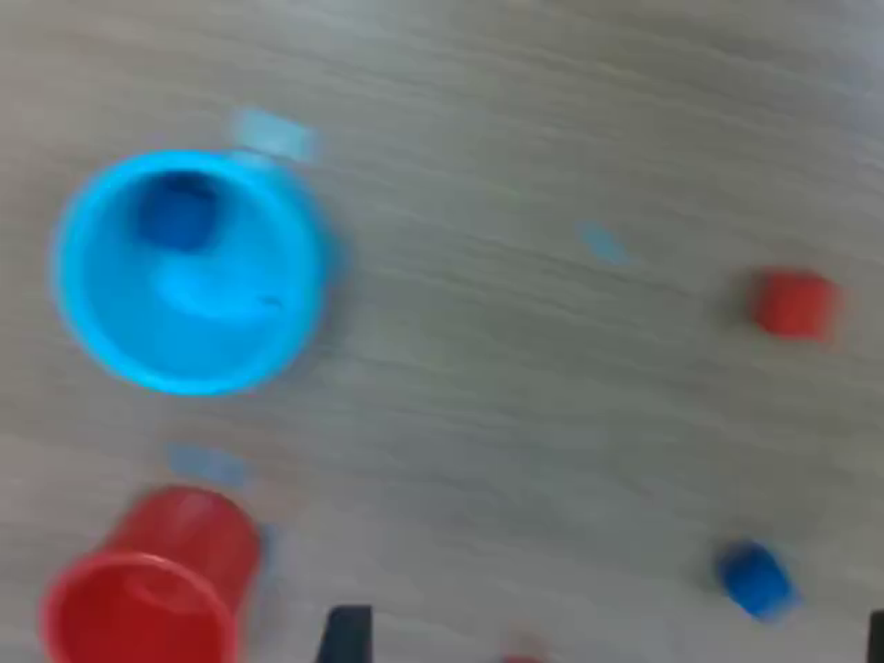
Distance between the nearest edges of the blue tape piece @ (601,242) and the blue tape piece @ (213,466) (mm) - 211 mm
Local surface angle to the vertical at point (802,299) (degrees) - 89 degrees
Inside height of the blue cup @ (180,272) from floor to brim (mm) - 69 mm
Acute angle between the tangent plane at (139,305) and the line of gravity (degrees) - 2 degrees
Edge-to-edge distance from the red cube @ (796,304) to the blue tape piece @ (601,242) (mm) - 60 mm
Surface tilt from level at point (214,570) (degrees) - 79 degrees
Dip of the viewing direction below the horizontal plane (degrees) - 68 degrees
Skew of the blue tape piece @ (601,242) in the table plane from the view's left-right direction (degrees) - 44 degrees
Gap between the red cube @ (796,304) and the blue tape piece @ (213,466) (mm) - 265 mm
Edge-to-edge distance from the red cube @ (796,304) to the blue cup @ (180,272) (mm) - 194 mm
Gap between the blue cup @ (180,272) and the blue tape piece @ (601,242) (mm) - 115 mm
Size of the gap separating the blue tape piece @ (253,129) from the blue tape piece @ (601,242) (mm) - 126 mm
